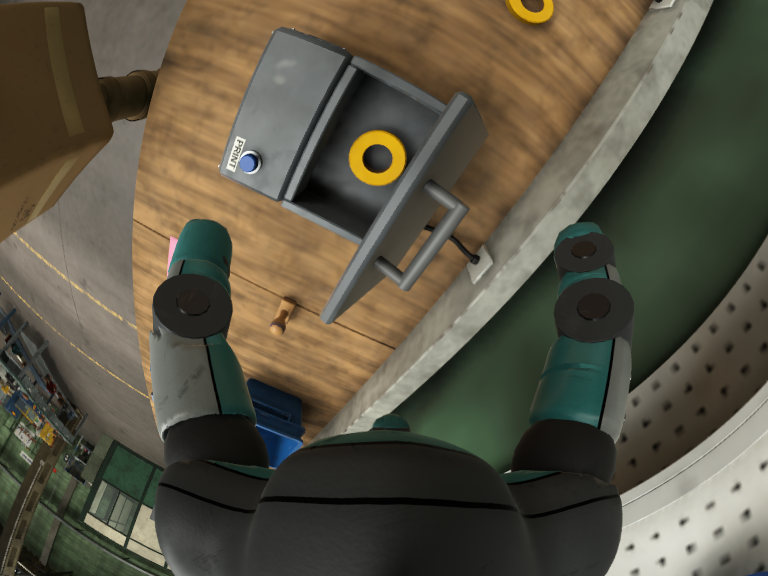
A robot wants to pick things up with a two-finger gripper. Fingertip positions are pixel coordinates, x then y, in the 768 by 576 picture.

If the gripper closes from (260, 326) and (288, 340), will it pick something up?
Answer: No

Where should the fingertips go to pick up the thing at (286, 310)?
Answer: [[269, 314], [292, 326]]

